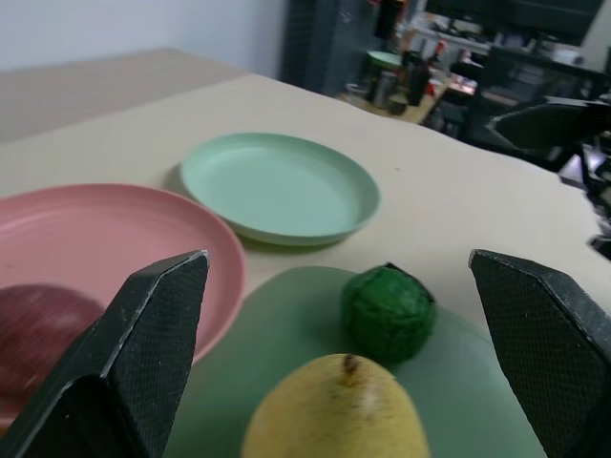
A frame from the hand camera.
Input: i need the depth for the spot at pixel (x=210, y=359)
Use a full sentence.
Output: The distance between the camera and the spot at pixel (x=210, y=359) comes out to 21.5 cm.
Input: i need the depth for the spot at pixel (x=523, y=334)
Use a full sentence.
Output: The distance between the camera and the spot at pixel (x=523, y=334) comes out to 7.7 cm.
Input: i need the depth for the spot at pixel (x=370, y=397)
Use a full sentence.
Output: The distance between the camera and the spot at pixel (x=370, y=397) comes out to 12.1 cm.
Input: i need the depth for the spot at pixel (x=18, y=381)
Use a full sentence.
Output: The distance between the camera and the spot at pixel (x=18, y=381) comes out to 16.2 cm.
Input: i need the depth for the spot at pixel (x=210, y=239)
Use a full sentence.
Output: The distance between the camera and the spot at pixel (x=210, y=239) comes out to 28.5 cm.
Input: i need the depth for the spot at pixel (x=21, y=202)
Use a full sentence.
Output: The distance between the camera and the spot at pixel (x=21, y=202) comes out to 27.0 cm.
